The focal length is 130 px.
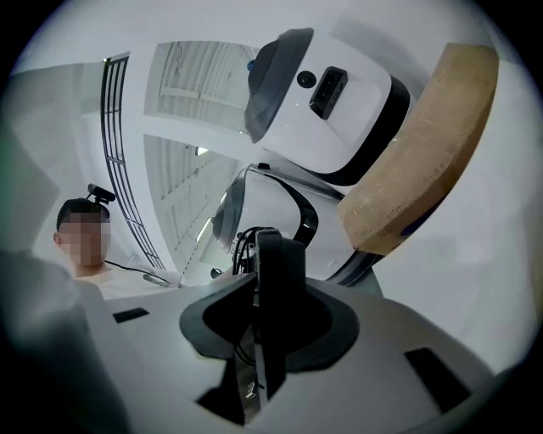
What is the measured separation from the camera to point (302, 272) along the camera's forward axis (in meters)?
0.074

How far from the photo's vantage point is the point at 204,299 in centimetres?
6.2

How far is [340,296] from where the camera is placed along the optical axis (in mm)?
68

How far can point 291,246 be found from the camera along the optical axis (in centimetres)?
7.7

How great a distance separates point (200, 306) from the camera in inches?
2.23

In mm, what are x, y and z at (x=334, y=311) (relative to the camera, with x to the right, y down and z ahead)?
(33, 51, 55)

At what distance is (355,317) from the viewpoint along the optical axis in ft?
0.158

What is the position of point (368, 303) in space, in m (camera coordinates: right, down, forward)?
(0.057, 0.052, 0.057)

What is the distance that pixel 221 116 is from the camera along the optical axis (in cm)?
203.2

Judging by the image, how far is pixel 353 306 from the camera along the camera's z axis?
57 millimetres

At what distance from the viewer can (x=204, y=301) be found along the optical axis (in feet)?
0.200
